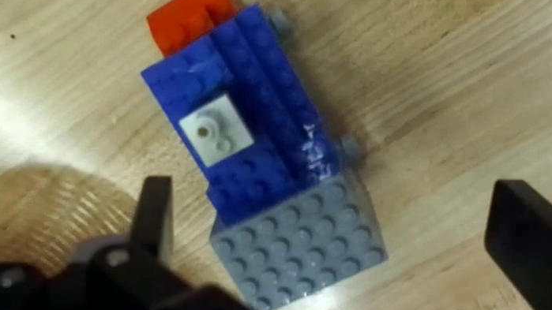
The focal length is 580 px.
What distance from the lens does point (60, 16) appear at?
22.6 centimetres

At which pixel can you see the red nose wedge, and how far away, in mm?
[192,14], 199 mm

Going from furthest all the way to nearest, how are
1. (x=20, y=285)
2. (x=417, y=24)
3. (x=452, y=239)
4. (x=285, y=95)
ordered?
(x=452, y=239)
(x=417, y=24)
(x=285, y=95)
(x=20, y=285)

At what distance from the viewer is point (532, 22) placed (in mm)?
218

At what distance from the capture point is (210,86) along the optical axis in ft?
0.595

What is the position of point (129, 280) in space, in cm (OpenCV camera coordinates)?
(-2.7, 2.3, 10.5)

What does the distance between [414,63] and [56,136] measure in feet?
0.495

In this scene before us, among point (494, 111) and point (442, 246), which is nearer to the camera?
point (494, 111)

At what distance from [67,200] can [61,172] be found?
0.045ft

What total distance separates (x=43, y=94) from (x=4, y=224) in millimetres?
68

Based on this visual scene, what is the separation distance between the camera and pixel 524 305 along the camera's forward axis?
0.845 ft

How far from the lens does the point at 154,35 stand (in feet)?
0.674

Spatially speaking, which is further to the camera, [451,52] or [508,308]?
[508,308]

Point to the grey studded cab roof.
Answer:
(301, 244)

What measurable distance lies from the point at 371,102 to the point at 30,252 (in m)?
0.169

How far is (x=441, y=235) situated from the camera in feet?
0.816

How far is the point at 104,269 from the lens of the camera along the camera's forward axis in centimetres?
10.7

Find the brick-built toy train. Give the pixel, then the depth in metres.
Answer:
[264, 121], 0.189 metres

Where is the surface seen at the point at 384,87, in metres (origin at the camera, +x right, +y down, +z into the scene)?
(0.042, -0.027, 0.229)

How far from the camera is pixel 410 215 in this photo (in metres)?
0.247
